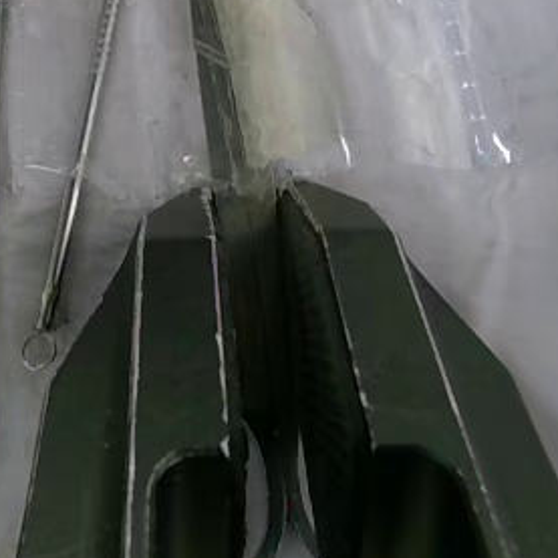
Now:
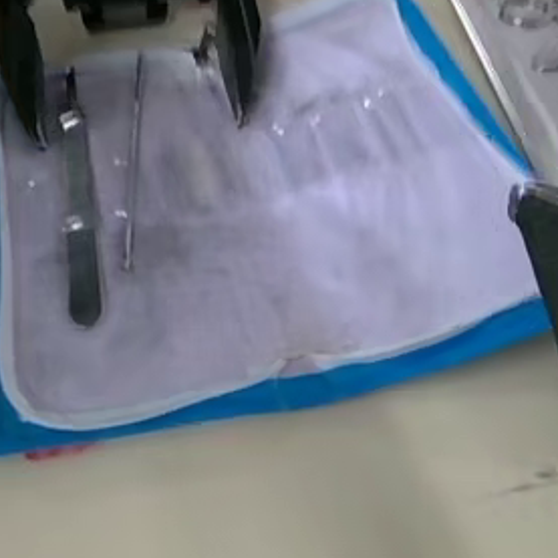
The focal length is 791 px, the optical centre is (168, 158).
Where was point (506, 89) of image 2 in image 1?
out of view
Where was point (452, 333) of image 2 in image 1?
out of view
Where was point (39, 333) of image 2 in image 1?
out of view
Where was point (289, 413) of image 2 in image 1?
out of view
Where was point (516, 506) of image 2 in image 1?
out of view
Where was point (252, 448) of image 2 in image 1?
out of view
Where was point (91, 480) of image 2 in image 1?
out of view
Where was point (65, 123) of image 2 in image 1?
out of view
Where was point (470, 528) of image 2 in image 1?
out of view
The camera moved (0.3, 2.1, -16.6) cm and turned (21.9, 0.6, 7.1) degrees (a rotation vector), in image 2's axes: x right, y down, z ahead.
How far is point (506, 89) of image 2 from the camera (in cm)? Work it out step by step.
In image 1: out of view, so can't triangulate
Depth by eye ~ 31.0 cm
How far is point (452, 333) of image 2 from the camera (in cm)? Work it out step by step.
In image 1: out of view, so can't triangulate
Depth by eye ~ 22.5 cm
